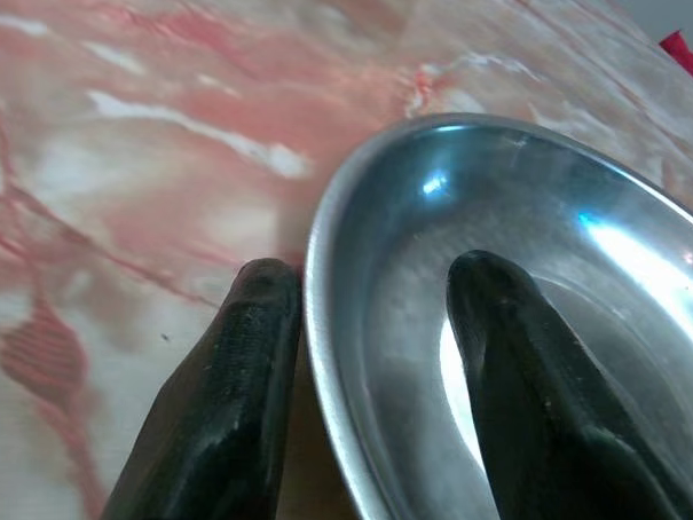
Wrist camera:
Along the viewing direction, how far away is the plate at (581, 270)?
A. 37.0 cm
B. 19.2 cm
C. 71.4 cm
B

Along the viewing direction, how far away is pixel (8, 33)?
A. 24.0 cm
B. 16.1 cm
B

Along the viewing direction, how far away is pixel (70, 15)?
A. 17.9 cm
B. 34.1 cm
A

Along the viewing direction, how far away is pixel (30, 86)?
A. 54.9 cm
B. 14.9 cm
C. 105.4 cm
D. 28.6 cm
B

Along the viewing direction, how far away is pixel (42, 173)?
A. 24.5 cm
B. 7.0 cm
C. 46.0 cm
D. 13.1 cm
D

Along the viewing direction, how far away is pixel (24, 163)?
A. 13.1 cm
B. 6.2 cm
A

